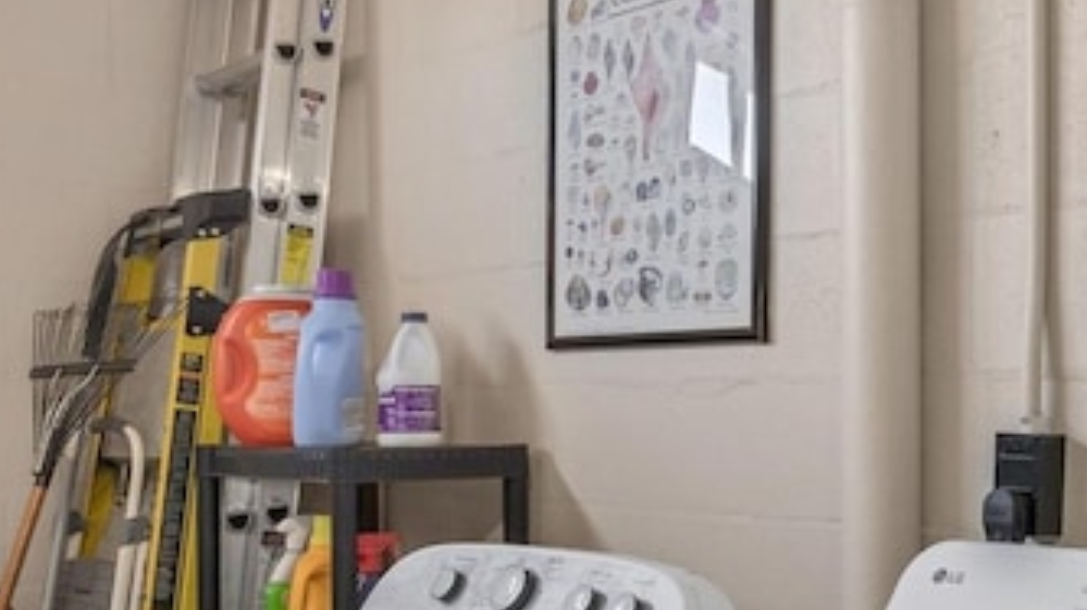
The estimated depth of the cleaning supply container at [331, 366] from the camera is 8 ft.
